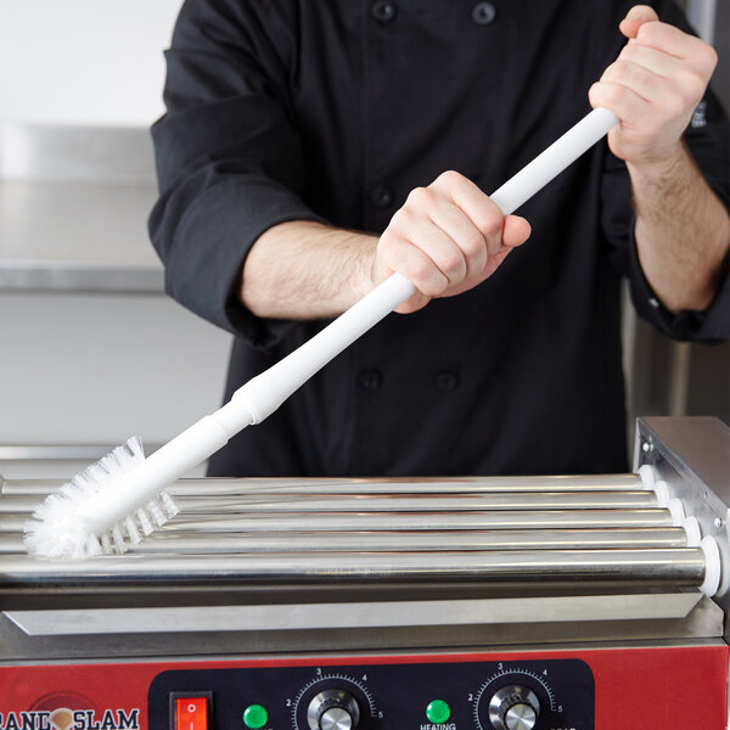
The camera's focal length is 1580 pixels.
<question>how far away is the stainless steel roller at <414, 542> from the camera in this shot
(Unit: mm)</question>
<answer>1064 mm.</answer>
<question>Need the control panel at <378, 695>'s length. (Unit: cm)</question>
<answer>29.0 cm.</answer>
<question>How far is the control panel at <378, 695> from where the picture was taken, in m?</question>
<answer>1.028 m.</answer>
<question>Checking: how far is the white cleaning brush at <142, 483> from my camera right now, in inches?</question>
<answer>40.5 in.</answer>
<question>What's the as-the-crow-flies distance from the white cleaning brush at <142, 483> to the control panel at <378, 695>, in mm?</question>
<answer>206 mm.</answer>
